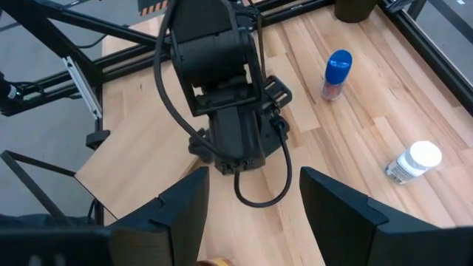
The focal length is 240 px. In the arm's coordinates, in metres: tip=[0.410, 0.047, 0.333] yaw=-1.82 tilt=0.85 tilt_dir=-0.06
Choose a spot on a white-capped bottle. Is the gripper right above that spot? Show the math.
White-capped bottle: pixel (421, 158)
Spot straight below the gripper: (283, 234)
Gap right in the image ≈ 0.206 m
Gap up in the image ≈ 0.092 m
Image right, in the arm's axes = (cos(yaw), sin(yaw)) = (cos(-1.82), sin(-1.82)) = (-0.247, -0.969)
Image up, in the arm's axes = (-sin(yaw), cos(yaw)) = (0.969, -0.247)
Move = gap right × image right + gap up × image up = 0.206 × (-0.247, -0.969) + 0.092 × (0.969, -0.247) = (0.038, -0.222) m
Goal = tip + move = (0.410, 0.047) + (0.038, -0.222) = (0.448, -0.175) m
Length of the move = √(0.038² + (-0.222)²) = 0.225 m
Lined up (within 0.02 m)? 0.225 ≥ 0.02, so no
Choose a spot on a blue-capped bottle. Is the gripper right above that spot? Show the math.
Blue-capped bottle: pixel (341, 60)
Spot straight below the gripper: (283, 234)
Gap right in the image ≈ 0.128 m
Gap up in the image ≈ 0.277 m
Image right, in the arm's axes = (cos(yaw), sin(yaw)) = (cos(-1.82), sin(-1.82)) = (-0.247, -0.969)
Image up, in the arm's axes = (-sin(yaw), cos(yaw)) = (0.969, -0.247)
Move = gap right × image right + gap up × image up = 0.128 × (-0.247, -0.969) + 0.277 × (0.969, -0.247) = (0.237, -0.192) m
Goal = tip + move = (0.410, 0.047) + (0.237, -0.192) = (0.647, -0.145) m
Length of the move = √(0.237² + (-0.192)²) = 0.305 m
Lined up (within 0.02 m)? 0.305 ≥ 0.02, so no
